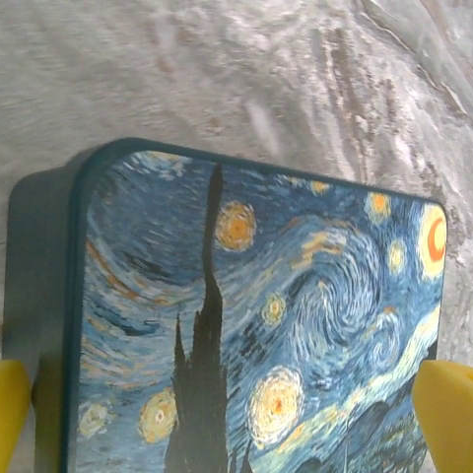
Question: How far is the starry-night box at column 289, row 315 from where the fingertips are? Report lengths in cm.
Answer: Something like 3.3 centimetres.

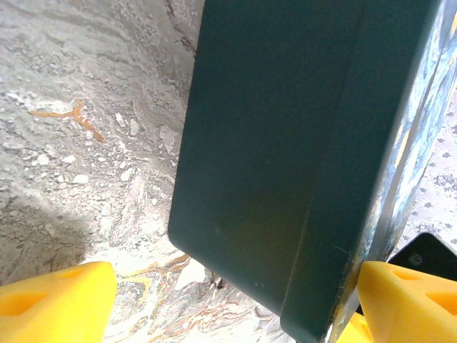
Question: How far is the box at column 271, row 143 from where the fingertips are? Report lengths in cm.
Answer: Something like 4.6 centimetres.

